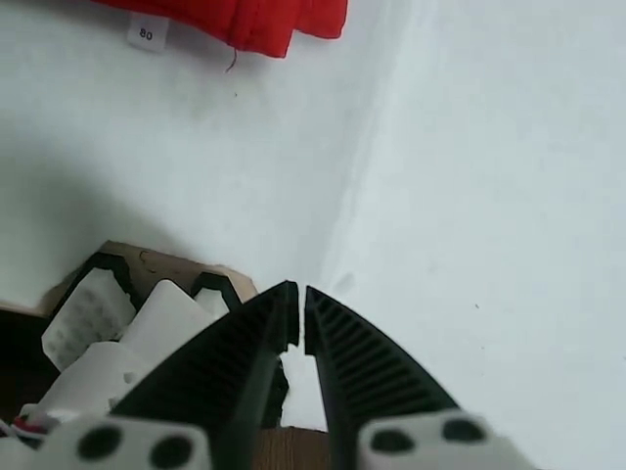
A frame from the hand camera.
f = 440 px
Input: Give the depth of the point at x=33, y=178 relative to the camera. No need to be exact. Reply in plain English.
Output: From the viewpoint of this photo, the point at x=33, y=178 is 0.20 m away.
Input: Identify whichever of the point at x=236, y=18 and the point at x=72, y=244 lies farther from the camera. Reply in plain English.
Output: Of the two, the point at x=236, y=18 and the point at x=72, y=244, the farther is the point at x=72, y=244.
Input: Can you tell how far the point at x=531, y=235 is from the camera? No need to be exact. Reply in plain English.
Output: The distance from the camera to the point at x=531, y=235 is 0.20 m.
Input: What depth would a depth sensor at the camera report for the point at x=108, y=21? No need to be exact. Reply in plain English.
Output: From the viewpoint of this photo, the point at x=108, y=21 is 0.17 m away.
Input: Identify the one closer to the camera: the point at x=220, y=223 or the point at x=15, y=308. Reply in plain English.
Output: Of the two, the point at x=220, y=223 and the point at x=15, y=308, the one nearest the camera is the point at x=220, y=223.
